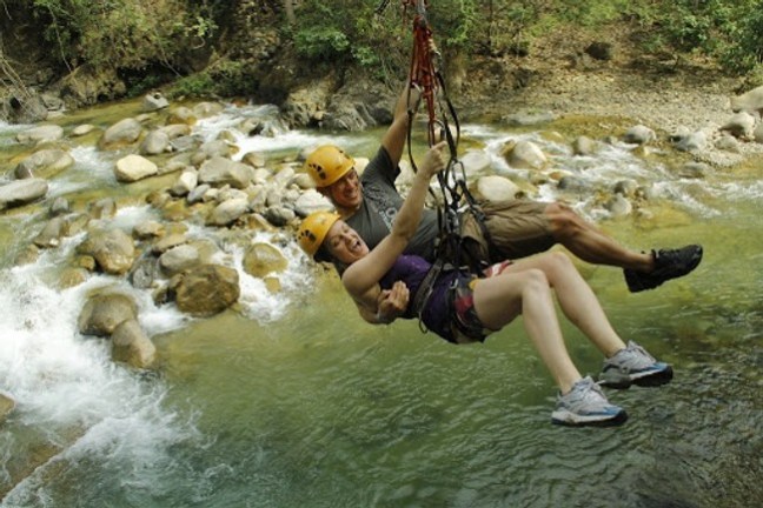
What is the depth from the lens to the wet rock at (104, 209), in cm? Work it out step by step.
Opposite edges: (89, 209), (116, 209)
True size across the line of sight: about 36.8 cm
Size in pixels = 116 - 89 = 27 px
Focal length: about 660 px
Depth = focal length * true size / size in pixels = 660 * 36.8 / 27 = 899.6 cm
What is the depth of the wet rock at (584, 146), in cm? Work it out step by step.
Opposite edges: (572, 145), (595, 145)
True size across the line of sight: about 35.0 cm
Size in pixels = 595 - 572 = 23 px
Depth = focal length * true size / size in pixels = 660 * 35.0 / 23 = 1004.3 cm
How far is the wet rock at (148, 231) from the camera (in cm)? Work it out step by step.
Opposite edges: (132, 233), (163, 226)
True size across the line of sight: about 40.2 cm
Size in pixels = sqrt((163 - 132)^2 + (233 - 226)^2) = 32 px
Depth = focal length * true size / size in pixels = 660 * 40.2 / 32 = 829.1 cm
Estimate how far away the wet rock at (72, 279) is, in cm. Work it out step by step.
Opposite edges: (58, 283), (89, 273)
True size across the line of sight: about 37.8 cm
Size in pixels = sqrt((89 - 58)^2 + (283 - 273)^2) = 33 px
Depth = focal length * true size / size in pixels = 660 * 37.8 / 33 = 756.0 cm
